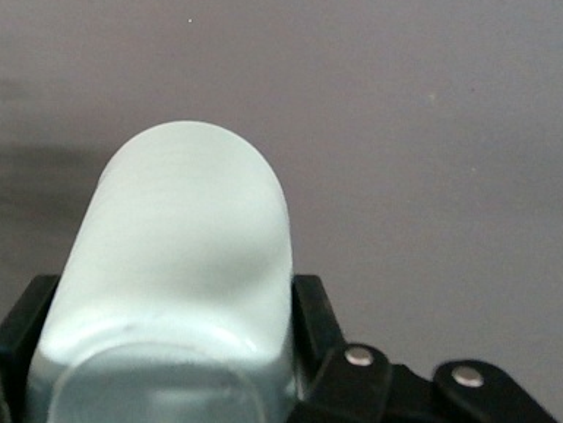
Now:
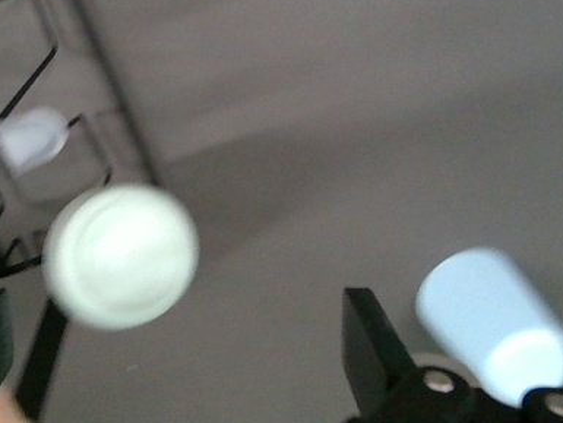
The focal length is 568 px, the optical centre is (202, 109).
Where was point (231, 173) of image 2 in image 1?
[5, 208]
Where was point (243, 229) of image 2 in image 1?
[6, 247]
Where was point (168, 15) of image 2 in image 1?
out of view
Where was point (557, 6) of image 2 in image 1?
hidden
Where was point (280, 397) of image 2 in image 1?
hidden
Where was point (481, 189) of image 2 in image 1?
hidden
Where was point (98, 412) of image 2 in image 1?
out of view
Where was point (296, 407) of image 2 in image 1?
hidden
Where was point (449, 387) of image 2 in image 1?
on the gripper
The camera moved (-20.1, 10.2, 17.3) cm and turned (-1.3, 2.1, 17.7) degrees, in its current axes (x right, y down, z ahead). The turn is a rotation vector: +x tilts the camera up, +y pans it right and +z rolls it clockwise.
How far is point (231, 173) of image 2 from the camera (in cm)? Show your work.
In image 1: (5, 208)
Lens distortion: small
Without the rotation = (5, 208) rotated by (1.3, -2.1, -17.7) degrees = (21, 255)
Disparity in x = 21 − 231 = -210 px
Pixels from centre = 21 − 202 = -181 px
Depth = (focal length × move right − pixels from centre × move ahead) ÷ disparity = (568 × (-20.1) − (-181) × 17.3) ÷ (-210) = (-11416.8 − (-3131.3)) ÷ (-210) = -8285.5 ÷ (-210) = 39.5 cm
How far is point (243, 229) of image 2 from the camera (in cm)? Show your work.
In image 1: (6, 247)
Lens distortion: small
Without the rotation = (6, 247) rotated by (1.3, -2.1, -17.7) degrees = (34, 292)
Disparity in x = 34 − 243 = -209 px
Pixels from centre = 34 − 202 = -168 px
Depth = (focal length × move right − pixels from centre × move ahead) ÷ disparity = (568 × (-20.1) − (-168) × 17.3) ÷ (-209) = (-11416.8 − (-2906.4)) ÷ (-209) = -8510.4 ÷ (-209) = 40.7 cm
